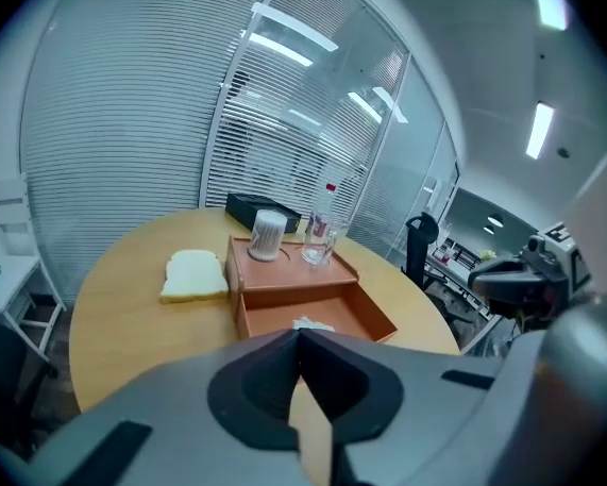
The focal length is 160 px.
Is the surface at x=294, y=140 farther from the camera than the box at x=350, y=314, or is it the other way around?
the surface at x=294, y=140

I'd like the distance from the camera to the surface at x=348, y=127.
approx. 88.5 centimeters

Compute the depth of the surface at x=320, y=140 in camera coordinates.
approx. 85.8 centimeters

